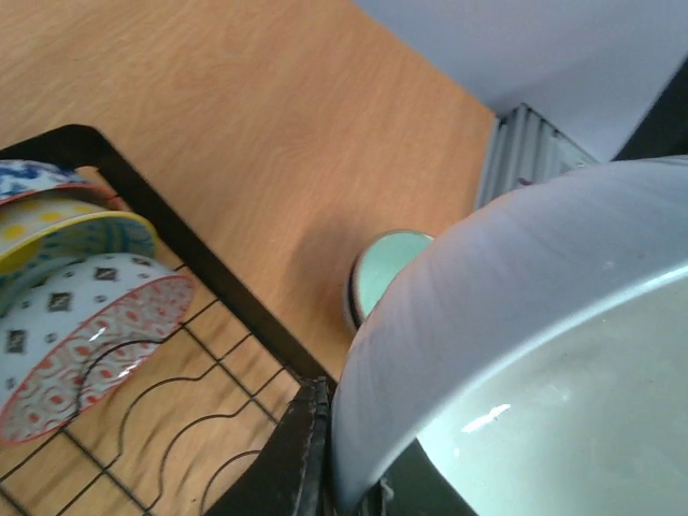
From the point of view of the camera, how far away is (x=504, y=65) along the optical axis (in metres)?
0.61

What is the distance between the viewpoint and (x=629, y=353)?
0.12 meters

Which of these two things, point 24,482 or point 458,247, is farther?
point 24,482

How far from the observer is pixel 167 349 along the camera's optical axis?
30.6 centimetres

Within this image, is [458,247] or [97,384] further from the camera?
[97,384]

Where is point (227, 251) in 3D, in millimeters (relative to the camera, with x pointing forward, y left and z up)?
(354, 95, 3)

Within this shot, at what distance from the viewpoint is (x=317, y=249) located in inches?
15.51

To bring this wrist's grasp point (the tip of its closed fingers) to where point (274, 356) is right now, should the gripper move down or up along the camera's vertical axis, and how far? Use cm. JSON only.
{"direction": "down", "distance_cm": 4.2}

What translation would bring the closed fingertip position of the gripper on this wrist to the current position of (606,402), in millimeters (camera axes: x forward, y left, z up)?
(31, -80, -11)

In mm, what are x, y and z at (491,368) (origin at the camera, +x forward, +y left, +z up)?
(55, -20, -15)

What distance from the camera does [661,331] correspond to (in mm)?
111

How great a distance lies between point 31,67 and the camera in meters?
0.34

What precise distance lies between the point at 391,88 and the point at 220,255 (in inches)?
12.60

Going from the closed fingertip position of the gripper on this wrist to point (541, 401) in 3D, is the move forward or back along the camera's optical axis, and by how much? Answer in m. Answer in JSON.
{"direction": "forward", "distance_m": 0.032}

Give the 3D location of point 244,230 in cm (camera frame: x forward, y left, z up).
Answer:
(36.8, 8.4, 2.1)

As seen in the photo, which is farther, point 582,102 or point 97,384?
point 582,102

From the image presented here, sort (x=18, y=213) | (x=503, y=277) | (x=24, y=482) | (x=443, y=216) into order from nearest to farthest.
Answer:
1. (x=503, y=277)
2. (x=18, y=213)
3. (x=24, y=482)
4. (x=443, y=216)

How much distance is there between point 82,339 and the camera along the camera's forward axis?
0.27 meters

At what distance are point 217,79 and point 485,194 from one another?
0.34 meters

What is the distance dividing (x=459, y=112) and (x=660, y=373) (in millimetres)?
517

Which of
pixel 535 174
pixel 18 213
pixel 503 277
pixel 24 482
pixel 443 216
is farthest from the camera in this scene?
pixel 535 174

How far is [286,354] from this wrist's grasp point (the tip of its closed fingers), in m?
0.21

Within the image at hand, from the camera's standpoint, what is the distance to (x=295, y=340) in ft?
0.92

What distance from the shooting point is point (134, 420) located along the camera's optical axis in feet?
0.92

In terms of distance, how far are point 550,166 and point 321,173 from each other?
0.39 m

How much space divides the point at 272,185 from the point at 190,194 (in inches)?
2.99

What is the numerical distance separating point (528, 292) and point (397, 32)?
66.0 cm
